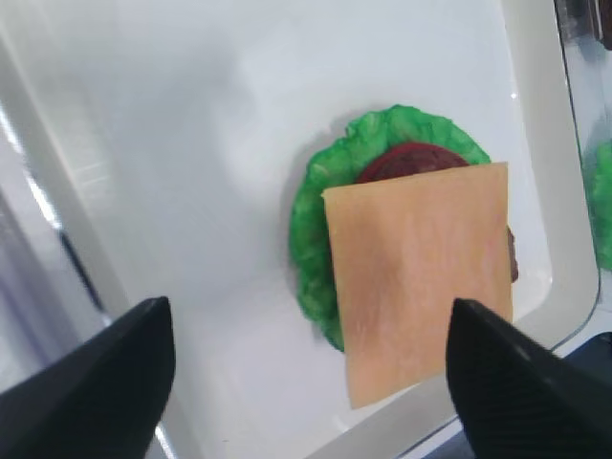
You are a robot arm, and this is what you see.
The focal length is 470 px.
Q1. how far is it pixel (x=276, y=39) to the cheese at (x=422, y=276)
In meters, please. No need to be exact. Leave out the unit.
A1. 0.11

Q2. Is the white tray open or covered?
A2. The white tray is open.

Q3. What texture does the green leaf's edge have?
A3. Ruffled

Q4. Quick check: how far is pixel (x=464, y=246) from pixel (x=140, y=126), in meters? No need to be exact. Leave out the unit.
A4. 0.14

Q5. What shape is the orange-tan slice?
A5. Roughly square

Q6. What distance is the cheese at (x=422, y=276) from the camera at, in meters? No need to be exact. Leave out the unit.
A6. 0.18

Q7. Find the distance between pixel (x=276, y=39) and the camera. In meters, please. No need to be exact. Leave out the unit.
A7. 0.20

